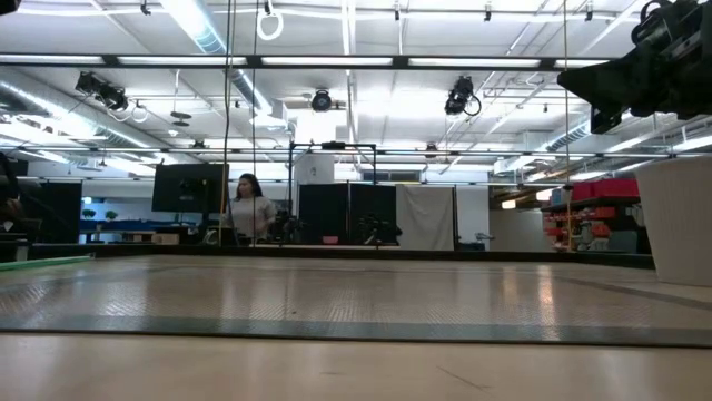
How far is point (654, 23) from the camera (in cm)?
39.3
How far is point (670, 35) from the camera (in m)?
0.376
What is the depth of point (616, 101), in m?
0.403
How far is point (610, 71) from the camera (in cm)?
38.6
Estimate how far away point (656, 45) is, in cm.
39.7
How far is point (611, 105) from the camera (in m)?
0.403
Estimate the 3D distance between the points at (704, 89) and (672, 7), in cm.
9.4
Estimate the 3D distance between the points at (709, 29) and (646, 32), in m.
0.115
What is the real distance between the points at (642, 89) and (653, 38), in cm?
9.0
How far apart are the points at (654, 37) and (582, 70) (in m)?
0.090
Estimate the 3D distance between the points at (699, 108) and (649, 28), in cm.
10.3
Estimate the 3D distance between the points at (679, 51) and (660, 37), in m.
0.074
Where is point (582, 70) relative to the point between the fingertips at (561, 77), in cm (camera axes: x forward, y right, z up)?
-1.2, 1.6, 0.3
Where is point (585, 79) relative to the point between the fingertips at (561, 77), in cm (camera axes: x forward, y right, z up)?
-1.5, 1.8, -0.7
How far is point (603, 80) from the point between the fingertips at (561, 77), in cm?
4.1
